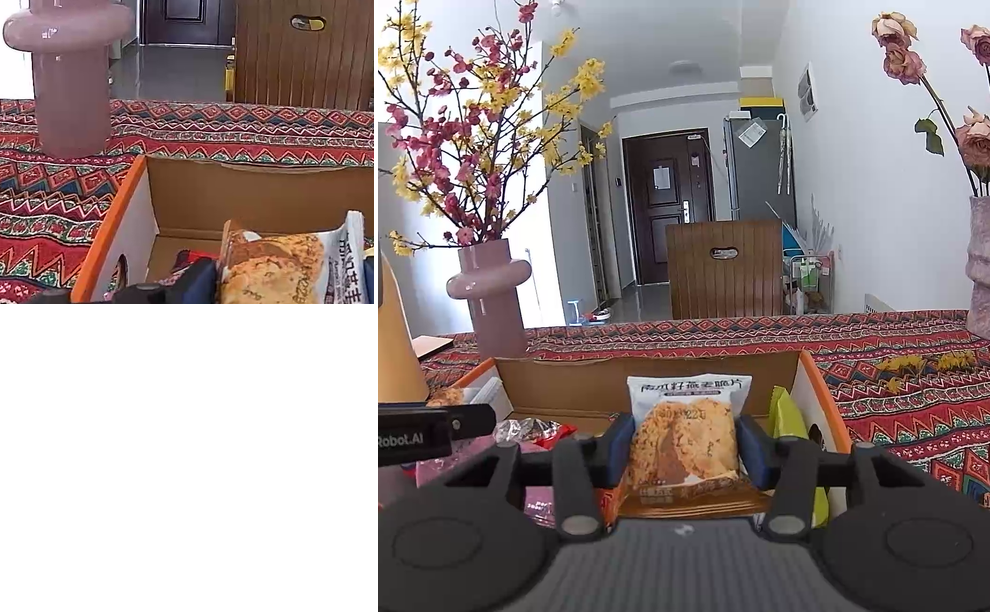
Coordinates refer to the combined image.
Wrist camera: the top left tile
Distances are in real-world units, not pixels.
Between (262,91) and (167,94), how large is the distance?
2.050 m

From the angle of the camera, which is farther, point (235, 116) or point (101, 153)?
point (235, 116)

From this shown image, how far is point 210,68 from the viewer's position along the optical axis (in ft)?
12.403

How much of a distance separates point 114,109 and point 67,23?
205mm

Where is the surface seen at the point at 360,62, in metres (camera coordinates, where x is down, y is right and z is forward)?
(-0.245, 0.459, 1.083)

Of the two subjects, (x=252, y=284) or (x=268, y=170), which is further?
(x=268, y=170)

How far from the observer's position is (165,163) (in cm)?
31.1

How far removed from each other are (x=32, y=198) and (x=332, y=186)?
0.269 metres

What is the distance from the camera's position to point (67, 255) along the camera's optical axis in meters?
0.318

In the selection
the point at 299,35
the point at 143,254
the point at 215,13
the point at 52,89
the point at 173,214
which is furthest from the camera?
the point at 215,13

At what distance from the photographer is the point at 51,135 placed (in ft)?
1.528

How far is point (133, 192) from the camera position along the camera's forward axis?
275 mm

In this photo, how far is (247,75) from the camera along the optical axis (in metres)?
1.148

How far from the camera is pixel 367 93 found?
109.0 centimetres

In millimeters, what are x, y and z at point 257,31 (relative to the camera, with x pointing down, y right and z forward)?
(-319, 179, 1105)

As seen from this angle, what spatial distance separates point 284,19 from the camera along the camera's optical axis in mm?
1091

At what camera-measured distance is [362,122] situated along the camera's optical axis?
570 mm

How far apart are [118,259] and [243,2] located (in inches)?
39.03

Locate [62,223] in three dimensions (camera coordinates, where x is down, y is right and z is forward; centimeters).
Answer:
(5.8, -10.7, 35.4)

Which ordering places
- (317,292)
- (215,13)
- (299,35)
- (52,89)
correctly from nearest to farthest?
(317,292) → (52,89) → (299,35) → (215,13)

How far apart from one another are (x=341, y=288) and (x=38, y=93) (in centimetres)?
40.6

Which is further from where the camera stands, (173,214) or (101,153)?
(101,153)

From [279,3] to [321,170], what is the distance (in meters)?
0.901
